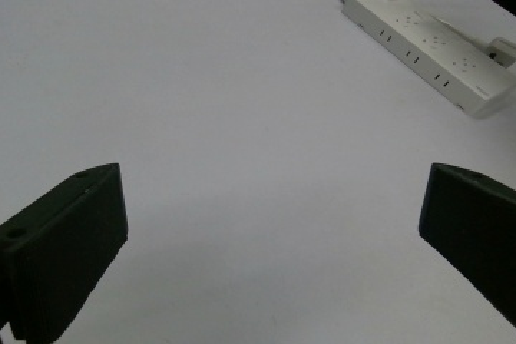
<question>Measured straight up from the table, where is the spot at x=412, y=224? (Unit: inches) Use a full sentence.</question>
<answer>Relative to the table, the height of the spot at x=412, y=224 is 0.0 in.</answer>
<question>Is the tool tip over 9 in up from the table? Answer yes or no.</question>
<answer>No.</answer>
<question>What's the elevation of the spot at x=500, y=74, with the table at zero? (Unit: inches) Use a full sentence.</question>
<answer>The spot at x=500, y=74 is 1.0 in above the table.</answer>
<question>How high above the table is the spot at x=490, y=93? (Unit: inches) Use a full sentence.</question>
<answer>The spot at x=490, y=93 is 0.9 in above the table.</answer>
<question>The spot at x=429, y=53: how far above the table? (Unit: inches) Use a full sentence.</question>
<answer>Measured up from the table, the spot at x=429, y=53 is at 0.9 in.</answer>
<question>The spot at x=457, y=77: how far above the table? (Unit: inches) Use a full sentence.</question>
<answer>Measured up from the table, the spot at x=457, y=77 is at 0.9 in.</answer>
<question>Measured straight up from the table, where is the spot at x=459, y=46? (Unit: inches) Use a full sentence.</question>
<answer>Relative to the table, the height of the spot at x=459, y=46 is 1.0 in.</answer>
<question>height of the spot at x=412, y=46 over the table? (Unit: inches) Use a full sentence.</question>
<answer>The spot at x=412, y=46 is 0.8 in above the table.</answer>
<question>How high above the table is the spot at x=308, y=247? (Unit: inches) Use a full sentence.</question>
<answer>Measured up from the table, the spot at x=308, y=247 is at 0.0 in.</answer>
